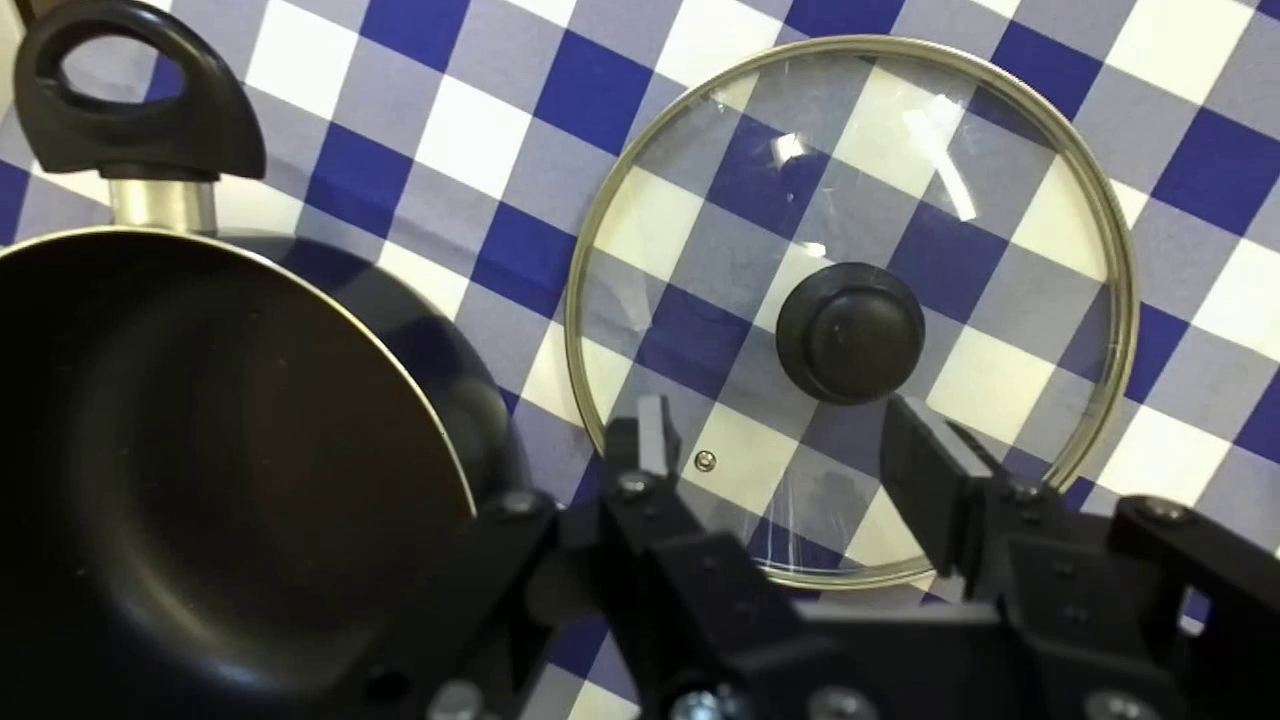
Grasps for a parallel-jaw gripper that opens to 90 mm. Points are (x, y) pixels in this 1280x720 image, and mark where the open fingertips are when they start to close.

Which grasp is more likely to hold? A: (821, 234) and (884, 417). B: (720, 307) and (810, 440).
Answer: A

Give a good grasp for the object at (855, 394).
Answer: [[785, 407], [901, 250]]

